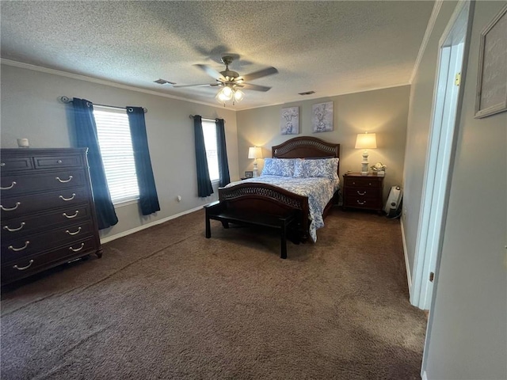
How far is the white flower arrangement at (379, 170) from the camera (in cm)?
422.5
